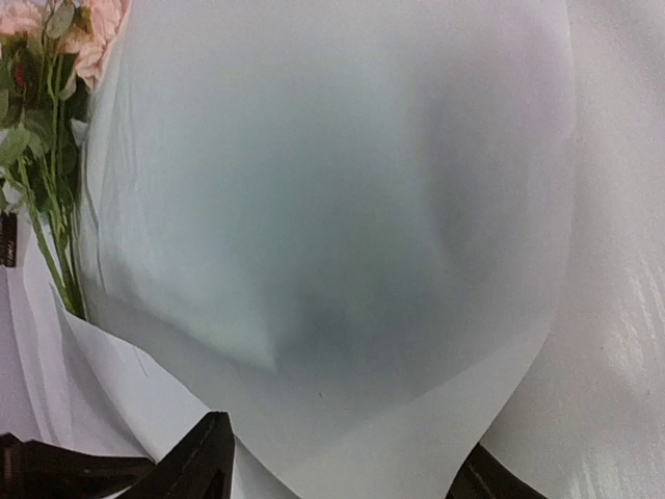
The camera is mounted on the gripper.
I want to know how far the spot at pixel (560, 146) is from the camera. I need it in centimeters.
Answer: 7.4 cm
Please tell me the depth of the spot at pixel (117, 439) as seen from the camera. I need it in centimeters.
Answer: 20.4 cm
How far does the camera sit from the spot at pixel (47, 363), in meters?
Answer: 0.302 m
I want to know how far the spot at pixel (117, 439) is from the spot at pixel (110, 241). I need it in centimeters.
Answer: 14.3 cm
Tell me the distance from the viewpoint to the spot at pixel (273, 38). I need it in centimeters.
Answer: 12.1 cm
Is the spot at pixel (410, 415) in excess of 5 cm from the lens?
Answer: yes
